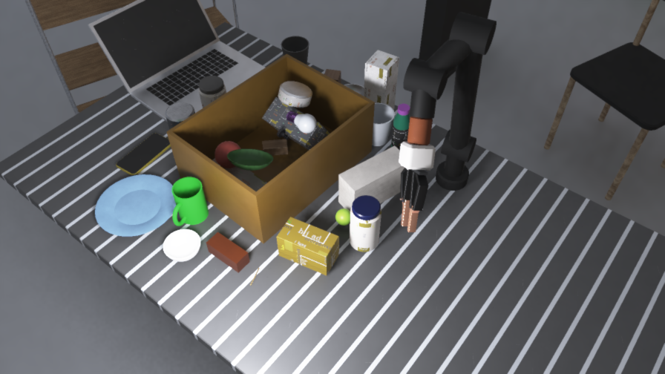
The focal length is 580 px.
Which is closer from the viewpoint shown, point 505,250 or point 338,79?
point 505,250

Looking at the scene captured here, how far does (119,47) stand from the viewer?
5.449 feet

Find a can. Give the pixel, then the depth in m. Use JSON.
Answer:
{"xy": [295, 94], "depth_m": 1.459}

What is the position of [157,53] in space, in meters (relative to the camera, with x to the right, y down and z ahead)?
(-0.521, -0.399, 1.735)

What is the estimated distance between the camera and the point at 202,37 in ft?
5.978

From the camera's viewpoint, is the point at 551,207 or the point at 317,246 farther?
the point at 551,207

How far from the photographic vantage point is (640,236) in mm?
1360

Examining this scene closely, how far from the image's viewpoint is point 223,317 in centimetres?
122.4

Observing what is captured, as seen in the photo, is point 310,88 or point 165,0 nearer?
point 310,88

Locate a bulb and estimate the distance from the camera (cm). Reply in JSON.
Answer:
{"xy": [302, 122], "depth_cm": 140.3}

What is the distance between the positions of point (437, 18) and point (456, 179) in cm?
159.0

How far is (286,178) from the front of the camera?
50.39 inches

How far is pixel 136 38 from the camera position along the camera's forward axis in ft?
5.548

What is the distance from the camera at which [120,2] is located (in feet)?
7.195

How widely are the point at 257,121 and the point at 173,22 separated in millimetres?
453

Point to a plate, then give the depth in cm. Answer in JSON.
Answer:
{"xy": [135, 205], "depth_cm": 142.2}

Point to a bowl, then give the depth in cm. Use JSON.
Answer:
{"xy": [249, 159], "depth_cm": 140.7}

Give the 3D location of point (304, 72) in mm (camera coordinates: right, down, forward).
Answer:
(-73, -301, 1530)

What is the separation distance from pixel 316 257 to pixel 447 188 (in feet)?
1.318

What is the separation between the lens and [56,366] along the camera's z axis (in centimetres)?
211.3

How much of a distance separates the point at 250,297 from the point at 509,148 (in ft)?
6.375
